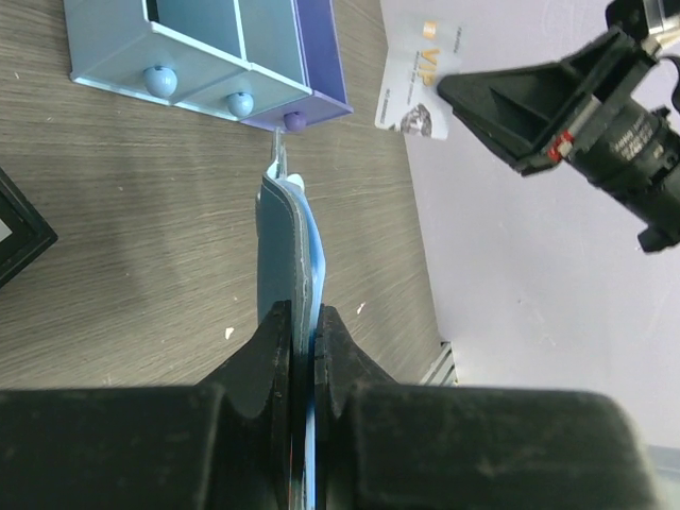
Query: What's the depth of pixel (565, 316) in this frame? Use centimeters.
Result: 74.3 centimetres.
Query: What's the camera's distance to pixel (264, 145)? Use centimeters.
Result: 41.7 centimetres.
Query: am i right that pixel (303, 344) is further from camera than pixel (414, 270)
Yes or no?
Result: No.
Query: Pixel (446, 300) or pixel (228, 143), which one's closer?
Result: Pixel (228, 143).
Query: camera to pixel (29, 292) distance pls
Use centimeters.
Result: 21.8 centimetres.
